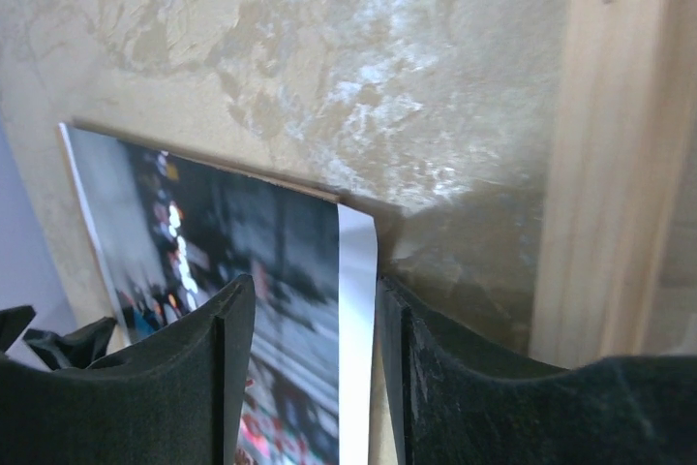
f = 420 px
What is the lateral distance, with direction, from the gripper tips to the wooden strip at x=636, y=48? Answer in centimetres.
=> right by 6.5 cm
